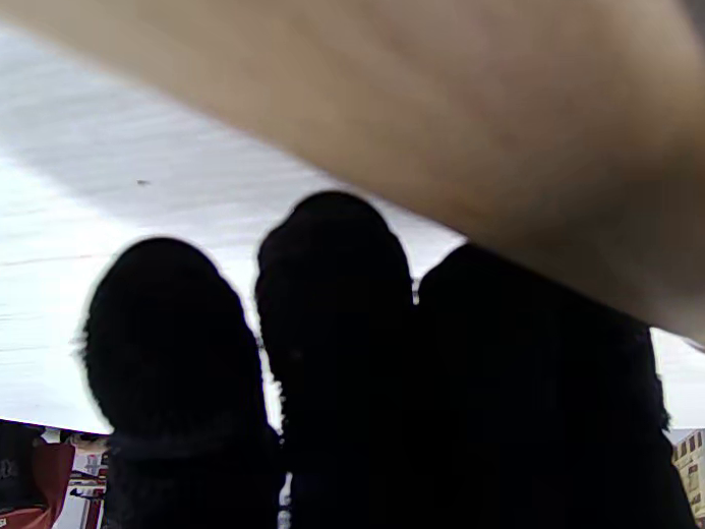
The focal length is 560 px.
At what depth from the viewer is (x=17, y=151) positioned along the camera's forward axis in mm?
105

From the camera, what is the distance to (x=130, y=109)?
94mm

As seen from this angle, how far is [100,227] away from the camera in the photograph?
133 millimetres

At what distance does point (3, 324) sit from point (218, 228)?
0.12 m

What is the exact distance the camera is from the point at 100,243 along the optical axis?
141mm

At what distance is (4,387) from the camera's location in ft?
1.02

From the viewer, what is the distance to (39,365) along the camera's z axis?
0.26 meters

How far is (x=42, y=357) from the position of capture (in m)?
0.25

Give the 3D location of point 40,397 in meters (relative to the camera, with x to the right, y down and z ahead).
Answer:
(-0.186, 0.079, 0.337)

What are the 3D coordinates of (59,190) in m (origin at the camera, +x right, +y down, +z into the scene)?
(-0.060, -0.015, 0.117)

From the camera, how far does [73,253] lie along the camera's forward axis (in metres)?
0.15

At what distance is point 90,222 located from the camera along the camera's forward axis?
13.1cm

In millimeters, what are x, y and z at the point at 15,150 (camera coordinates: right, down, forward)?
(-61, -21, 105)
